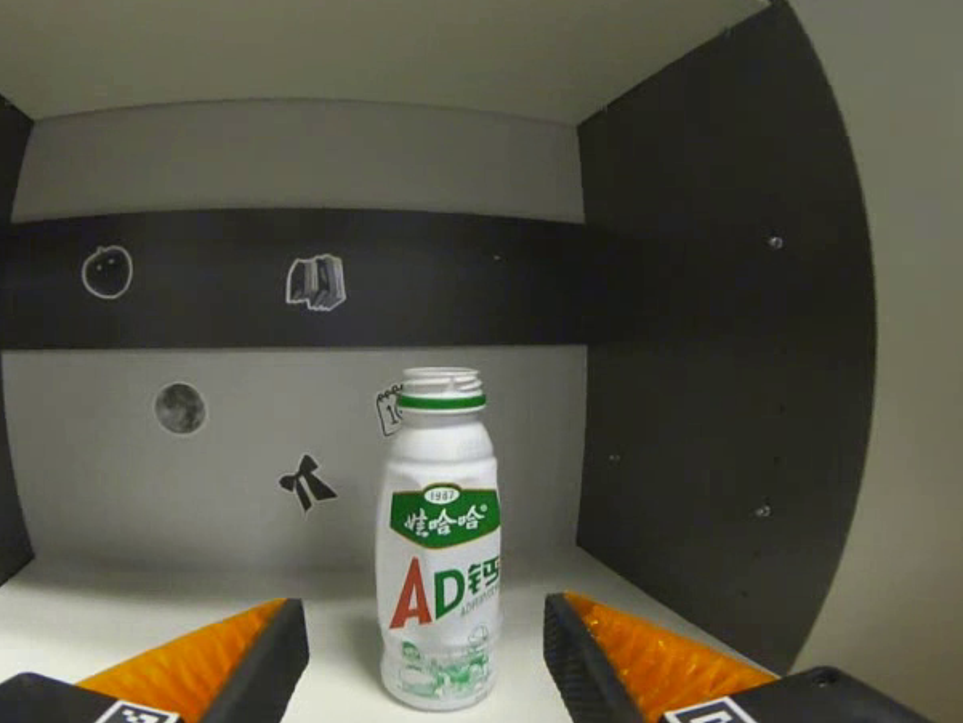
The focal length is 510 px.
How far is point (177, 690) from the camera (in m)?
0.08
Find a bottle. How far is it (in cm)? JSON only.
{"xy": [439, 547], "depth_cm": 21.0}
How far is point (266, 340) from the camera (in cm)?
37.7
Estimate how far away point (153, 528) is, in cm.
36.5
